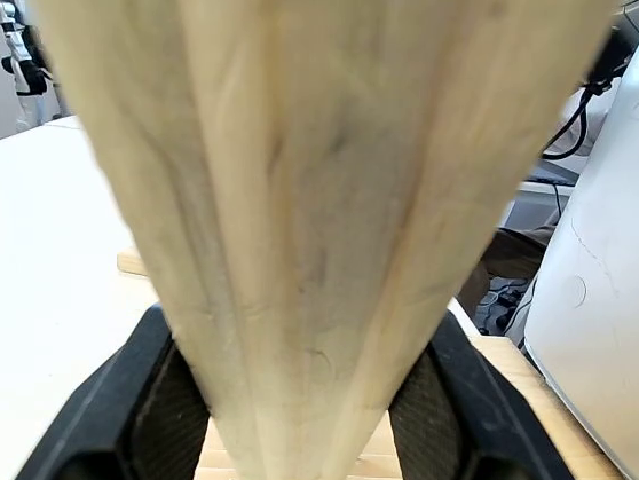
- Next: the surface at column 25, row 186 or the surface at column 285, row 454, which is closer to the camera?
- the surface at column 285, row 454
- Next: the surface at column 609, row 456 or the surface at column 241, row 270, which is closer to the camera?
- the surface at column 241, row 270
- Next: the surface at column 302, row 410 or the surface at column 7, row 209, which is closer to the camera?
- the surface at column 302, row 410
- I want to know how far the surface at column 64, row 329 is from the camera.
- 25.5 centimeters
